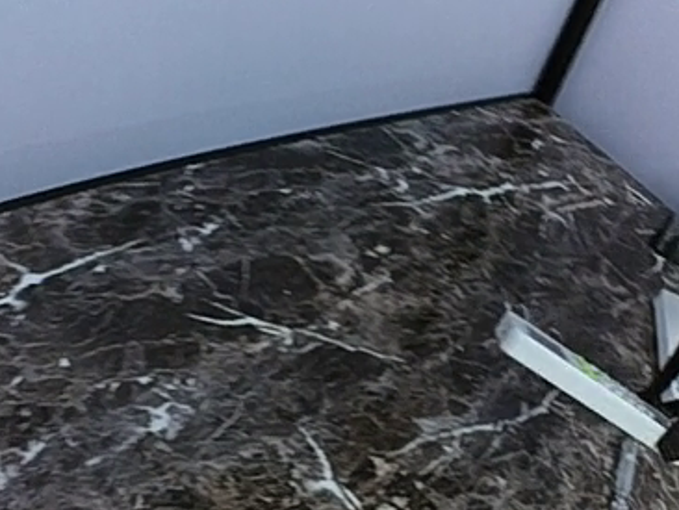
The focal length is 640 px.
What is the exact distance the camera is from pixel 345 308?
1.706 feet

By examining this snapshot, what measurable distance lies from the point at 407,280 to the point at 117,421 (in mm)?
279

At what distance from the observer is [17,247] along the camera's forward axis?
1.575 ft

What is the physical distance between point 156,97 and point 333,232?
0.680 ft

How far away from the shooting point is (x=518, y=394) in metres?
0.496

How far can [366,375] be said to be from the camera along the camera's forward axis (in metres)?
0.477

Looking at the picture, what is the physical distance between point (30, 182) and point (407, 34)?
1.446 feet

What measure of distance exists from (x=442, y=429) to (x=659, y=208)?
1.692 feet

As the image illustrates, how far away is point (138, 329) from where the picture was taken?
1.496 ft

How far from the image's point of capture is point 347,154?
679 millimetres

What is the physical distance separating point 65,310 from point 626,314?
0.520 m

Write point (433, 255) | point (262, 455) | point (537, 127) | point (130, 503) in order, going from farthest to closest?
point (537, 127), point (433, 255), point (262, 455), point (130, 503)

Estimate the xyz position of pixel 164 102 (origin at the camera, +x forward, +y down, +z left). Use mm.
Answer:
(573, -142, 165)

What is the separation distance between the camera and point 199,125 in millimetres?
616

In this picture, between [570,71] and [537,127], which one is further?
[570,71]

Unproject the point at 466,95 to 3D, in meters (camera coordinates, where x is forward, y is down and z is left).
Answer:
(0.868, -0.225, -0.178)

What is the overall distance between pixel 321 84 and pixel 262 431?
401mm

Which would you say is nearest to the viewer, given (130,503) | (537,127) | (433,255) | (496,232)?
(130,503)

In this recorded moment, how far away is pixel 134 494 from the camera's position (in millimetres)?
367

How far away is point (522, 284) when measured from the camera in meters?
0.595

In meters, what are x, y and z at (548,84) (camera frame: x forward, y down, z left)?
(0.960, -0.274, -0.333)

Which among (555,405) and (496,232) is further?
(496,232)

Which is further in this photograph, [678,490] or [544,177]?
[544,177]
